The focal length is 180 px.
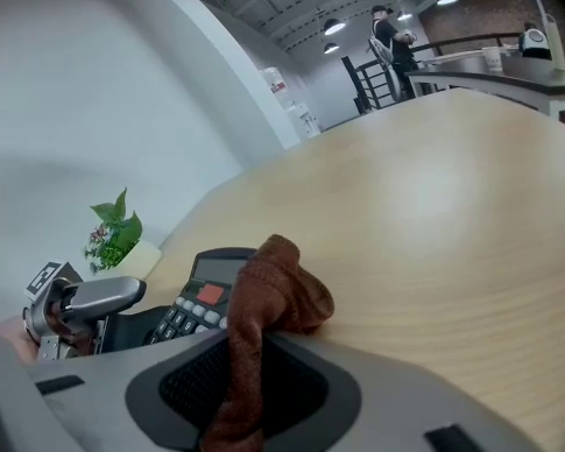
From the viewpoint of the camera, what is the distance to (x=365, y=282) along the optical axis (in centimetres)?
12.8

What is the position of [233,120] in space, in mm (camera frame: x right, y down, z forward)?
(-293, -693, 1025)

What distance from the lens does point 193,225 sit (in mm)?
477

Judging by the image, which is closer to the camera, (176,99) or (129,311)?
(129,311)

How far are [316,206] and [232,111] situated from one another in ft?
3.570

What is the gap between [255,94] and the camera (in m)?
0.985

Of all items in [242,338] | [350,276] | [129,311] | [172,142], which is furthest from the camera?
[172,142]

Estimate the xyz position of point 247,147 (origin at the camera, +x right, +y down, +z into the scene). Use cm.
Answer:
(-22.4, -54.0, 113.2)

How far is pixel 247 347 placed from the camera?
0.262 feet

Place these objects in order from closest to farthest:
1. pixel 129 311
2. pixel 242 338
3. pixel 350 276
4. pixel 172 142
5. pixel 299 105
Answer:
pixel 242 338
pixel 350 276
pixel 129 311
pixel 172 142
pixel 299 105

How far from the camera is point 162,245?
0.503 meters

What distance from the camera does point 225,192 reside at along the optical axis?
0.577 m

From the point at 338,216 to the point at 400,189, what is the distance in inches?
3.04

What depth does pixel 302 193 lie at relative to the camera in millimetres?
289

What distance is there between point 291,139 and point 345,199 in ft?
4.247

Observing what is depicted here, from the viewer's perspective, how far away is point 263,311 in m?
0.090

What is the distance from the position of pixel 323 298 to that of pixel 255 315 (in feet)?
0.175

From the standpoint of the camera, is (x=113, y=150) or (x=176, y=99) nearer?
(x=113, y=150)

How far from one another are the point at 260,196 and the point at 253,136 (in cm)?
89.2

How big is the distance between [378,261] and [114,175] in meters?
0.739

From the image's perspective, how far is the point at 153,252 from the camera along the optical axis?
387 mm

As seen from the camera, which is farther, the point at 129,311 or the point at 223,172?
the point at 223,172

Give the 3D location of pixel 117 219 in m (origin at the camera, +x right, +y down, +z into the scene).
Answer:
(-0.410, -0.024, 0.322)
